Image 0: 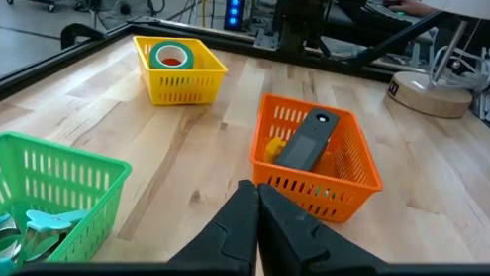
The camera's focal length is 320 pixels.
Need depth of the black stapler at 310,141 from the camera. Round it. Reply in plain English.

Estimated at 34 centimeters.

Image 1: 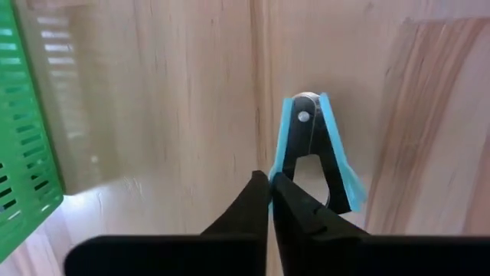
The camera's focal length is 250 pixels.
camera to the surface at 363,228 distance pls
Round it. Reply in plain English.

I'd estimate 15 centimeters.

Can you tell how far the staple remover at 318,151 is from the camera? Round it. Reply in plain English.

13 centimeters, roughly.

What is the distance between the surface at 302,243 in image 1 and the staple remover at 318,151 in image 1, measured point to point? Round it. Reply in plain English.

The distance is about 7 centimeters.

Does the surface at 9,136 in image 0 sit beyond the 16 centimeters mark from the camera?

Yes

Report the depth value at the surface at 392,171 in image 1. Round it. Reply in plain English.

The camera is 14 centimeters from the surface at 392,171 in image 1.

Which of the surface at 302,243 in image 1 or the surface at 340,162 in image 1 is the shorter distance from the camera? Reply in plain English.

It looks like the surface at 302,243 in image 1 is nearer.

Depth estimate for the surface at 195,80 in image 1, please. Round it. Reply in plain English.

The camera is 14 centimeters from the surface at 195,80 in image 1.

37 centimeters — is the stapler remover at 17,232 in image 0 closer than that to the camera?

Yes

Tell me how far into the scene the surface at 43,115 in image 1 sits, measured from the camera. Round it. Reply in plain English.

About 16 centimeters from the camera.

